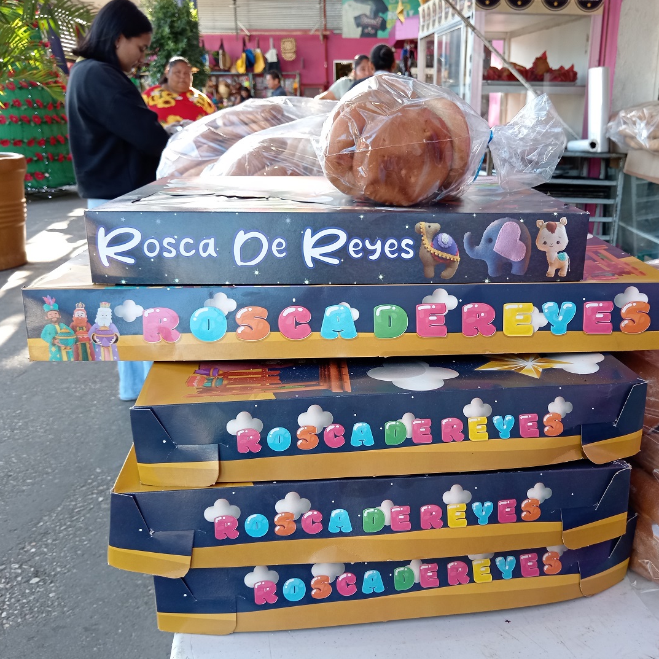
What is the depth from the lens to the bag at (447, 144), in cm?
78.8
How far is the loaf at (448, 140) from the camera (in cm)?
78.8
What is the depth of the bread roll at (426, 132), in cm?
78.8
